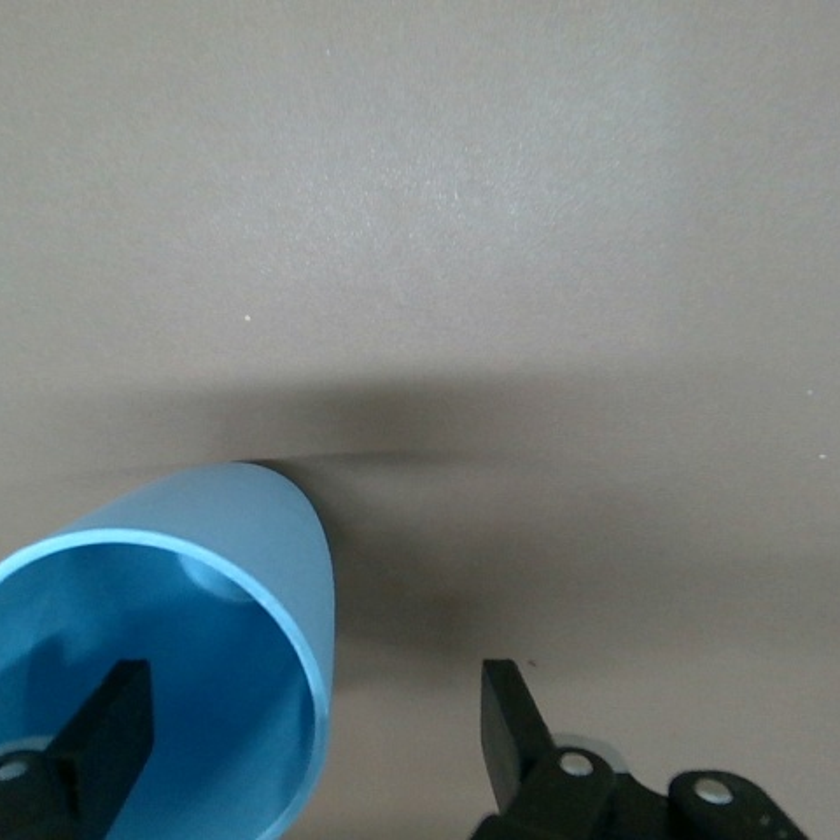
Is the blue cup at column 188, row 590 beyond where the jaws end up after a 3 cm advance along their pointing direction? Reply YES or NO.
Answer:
YES
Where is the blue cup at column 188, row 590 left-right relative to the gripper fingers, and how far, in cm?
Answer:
About 4.8 cm left, I think.
